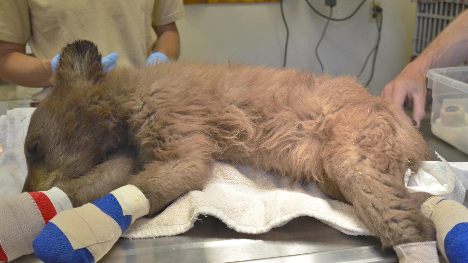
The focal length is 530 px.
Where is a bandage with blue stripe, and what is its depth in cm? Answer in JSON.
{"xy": [89, 230], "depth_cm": 84.9}
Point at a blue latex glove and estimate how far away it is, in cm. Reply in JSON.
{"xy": [104, 62], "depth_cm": 126.7}
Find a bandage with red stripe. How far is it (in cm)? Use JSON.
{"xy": [16, 224], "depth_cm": 87.0}
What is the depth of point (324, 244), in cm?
94.3
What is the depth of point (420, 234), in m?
0.86
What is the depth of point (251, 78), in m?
1.15
